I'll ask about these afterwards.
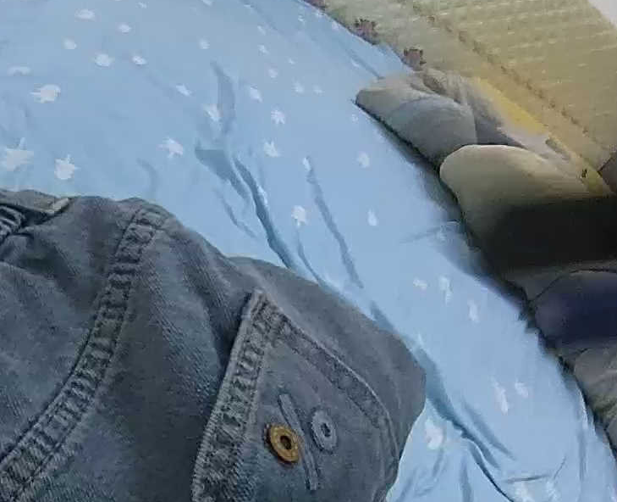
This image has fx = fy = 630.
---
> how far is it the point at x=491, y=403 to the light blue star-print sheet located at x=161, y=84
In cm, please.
53.0 cm.
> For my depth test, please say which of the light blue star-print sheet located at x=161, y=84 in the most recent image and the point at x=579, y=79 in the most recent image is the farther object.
The point at x=579, y=79 in the most recent image.
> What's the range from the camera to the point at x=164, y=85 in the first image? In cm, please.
75.4 cm.
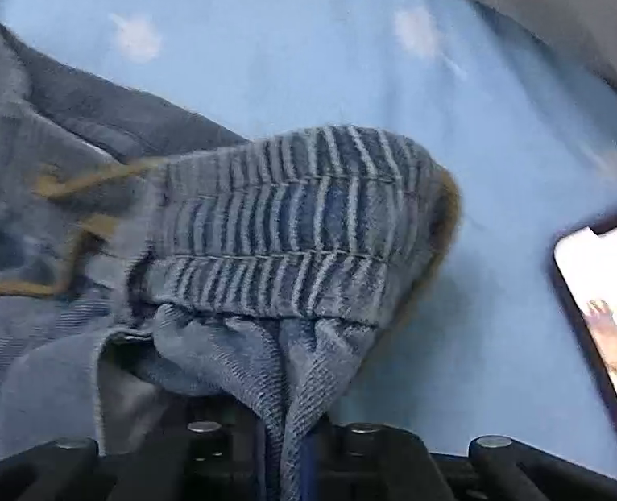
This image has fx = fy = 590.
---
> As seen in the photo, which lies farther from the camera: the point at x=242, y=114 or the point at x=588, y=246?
The point at x=242, y=114.
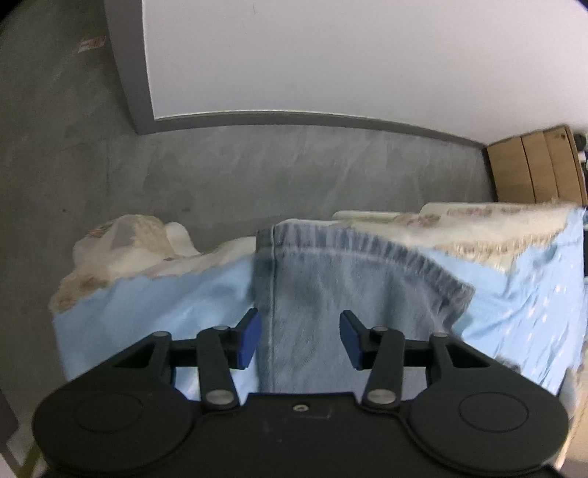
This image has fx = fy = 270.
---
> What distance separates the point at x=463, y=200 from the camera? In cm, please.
110.6 cm.
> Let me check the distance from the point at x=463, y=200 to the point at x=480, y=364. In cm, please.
128.2 cm.
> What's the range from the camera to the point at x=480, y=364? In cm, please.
7.0 cm.
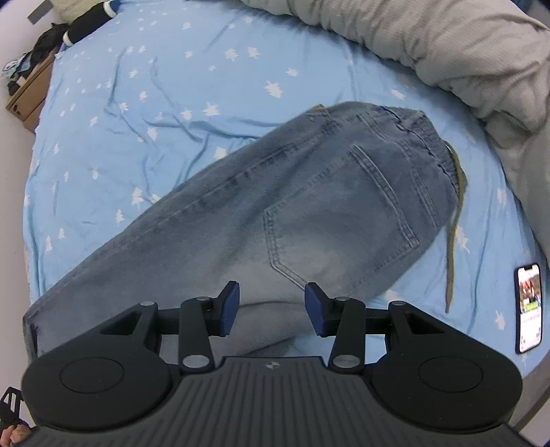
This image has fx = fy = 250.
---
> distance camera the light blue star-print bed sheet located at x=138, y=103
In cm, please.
44.2 cm.
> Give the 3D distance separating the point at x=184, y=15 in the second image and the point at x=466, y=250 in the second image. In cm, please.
20.2 cm.
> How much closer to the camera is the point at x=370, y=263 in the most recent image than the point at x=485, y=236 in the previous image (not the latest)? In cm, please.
4.9 cm.
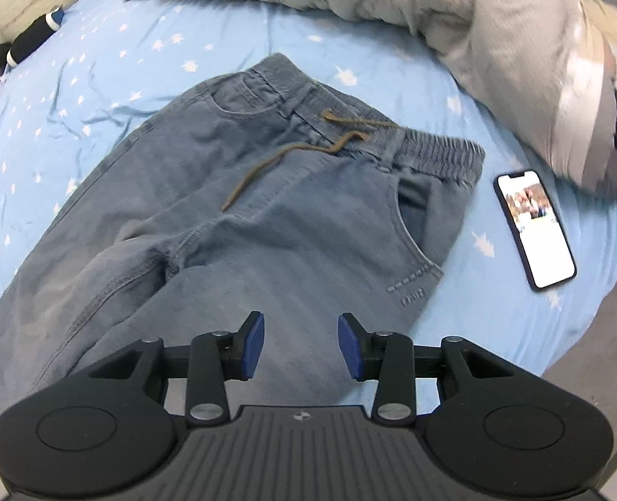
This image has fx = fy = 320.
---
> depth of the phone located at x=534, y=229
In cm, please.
29.5 cm.
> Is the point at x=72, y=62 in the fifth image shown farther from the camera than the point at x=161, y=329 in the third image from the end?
Yep.
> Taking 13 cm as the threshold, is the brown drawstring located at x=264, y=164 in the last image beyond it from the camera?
Yep.
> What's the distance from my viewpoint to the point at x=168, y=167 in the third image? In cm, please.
64.8 cm.
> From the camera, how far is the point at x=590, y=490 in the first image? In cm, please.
63.2 cm.
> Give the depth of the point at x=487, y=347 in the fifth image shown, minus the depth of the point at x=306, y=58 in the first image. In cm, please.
-91.2 cm.
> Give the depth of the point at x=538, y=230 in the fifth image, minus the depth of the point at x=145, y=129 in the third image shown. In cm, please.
-29.7 cm.
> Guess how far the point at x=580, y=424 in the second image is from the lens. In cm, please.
19.7 cm.
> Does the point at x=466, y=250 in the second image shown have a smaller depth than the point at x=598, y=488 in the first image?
Yep.
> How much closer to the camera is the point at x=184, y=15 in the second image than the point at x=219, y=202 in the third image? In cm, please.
39.4 cm.
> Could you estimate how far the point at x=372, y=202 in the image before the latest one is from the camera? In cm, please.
26.9 cm.
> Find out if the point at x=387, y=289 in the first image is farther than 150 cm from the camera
Nope.
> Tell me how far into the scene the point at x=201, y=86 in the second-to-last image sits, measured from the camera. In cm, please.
42.5 cm.
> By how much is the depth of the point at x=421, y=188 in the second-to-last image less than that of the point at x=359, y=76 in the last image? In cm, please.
13.5 cm.
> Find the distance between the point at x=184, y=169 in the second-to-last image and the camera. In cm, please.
37.6 cm.
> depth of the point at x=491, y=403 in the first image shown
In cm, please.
62.6 cm.
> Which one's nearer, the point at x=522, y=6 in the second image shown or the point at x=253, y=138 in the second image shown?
The point at x=522, y=6 in the second image shown.
